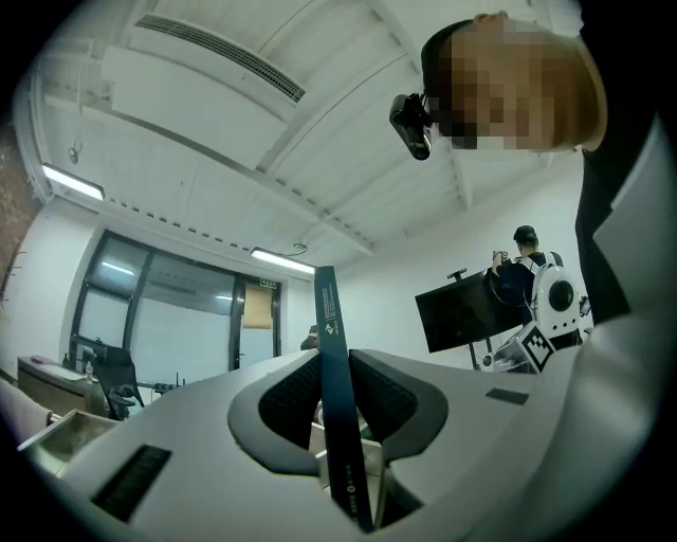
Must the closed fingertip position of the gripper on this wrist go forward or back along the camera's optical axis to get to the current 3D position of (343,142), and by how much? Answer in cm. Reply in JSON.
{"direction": "forward", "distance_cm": 125.8}

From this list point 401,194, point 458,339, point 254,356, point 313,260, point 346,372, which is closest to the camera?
point 346,372

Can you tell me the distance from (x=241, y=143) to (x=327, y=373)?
1531 millimetres

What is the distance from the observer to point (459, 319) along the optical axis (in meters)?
1.69

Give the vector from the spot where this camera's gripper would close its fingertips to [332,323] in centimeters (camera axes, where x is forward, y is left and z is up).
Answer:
(-0.2, 1.1, 1.4)

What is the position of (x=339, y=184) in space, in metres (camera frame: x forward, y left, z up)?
(1.860, -0.033, 1.033)

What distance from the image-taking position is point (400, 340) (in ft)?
8.15

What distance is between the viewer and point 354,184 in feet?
6.20

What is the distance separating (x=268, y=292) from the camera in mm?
3330

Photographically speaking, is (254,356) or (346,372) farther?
(254,356)

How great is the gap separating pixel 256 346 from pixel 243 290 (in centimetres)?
113.0

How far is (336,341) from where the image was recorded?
0.11 m

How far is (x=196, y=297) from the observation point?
7.117 feet

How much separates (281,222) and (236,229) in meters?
0.76

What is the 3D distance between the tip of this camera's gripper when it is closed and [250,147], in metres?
1.51

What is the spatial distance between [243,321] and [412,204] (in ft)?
11.89

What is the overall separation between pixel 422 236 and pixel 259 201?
283.7 cm

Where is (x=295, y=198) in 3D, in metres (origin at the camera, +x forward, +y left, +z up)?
(1.857, 0.504, 0.855)

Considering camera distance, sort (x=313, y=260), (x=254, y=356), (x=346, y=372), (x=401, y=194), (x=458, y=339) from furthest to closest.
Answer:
(x=313, y=260) → (x=254, y=356) → (x=401, y=194) → (x=458, y=339) → (x=346, y=372)

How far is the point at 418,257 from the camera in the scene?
2.76 meters

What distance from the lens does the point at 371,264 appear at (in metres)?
3.38

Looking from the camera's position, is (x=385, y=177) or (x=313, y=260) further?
(x=313, y=260)

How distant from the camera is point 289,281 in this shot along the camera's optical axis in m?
3.52

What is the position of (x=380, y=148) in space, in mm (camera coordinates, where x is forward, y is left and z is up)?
(1464, -476, 1287)

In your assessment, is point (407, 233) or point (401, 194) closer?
point (401, 194)

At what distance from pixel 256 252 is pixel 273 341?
6.538 ft

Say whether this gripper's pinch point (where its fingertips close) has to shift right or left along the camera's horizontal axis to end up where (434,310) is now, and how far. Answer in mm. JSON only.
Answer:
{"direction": "right", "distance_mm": 1318}
